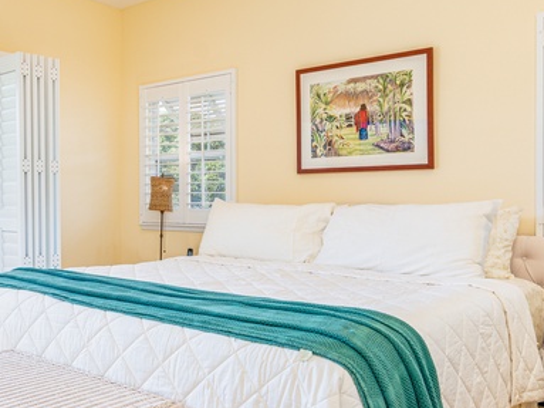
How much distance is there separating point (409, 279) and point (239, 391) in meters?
1.43

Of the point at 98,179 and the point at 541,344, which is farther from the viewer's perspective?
the point at 98,179

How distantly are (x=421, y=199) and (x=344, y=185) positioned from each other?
0.45m

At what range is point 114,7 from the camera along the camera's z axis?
15.9 ft

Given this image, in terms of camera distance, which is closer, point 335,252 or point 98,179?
point 335,252

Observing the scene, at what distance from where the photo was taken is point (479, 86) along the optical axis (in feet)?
11.5

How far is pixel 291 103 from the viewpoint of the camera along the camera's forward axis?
4073 millimetres

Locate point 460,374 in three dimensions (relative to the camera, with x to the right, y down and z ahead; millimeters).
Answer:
(588, 559, 2203)

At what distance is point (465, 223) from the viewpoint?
309 cm

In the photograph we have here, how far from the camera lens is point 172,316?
1919 mm

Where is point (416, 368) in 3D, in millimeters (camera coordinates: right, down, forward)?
(384, 463, 1858)

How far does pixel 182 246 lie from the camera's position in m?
4.53

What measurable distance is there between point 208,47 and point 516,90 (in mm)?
2004

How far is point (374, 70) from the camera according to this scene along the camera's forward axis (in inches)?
148

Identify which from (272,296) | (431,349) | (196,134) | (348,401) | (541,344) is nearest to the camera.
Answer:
(348,401)

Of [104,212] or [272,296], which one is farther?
[104,212]

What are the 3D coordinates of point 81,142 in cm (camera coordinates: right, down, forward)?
(-146, -47, 450)

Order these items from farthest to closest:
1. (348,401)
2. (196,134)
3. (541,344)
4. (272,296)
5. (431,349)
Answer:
1. (196,134)
2. (541,344)
3. (272,296)
4. (431,349)
5. (348,401)

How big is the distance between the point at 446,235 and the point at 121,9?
3235 millimetres

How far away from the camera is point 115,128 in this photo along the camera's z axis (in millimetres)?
4806

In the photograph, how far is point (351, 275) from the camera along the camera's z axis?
3.05 meters

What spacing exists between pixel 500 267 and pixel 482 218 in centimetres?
25

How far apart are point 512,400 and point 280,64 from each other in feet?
7.81
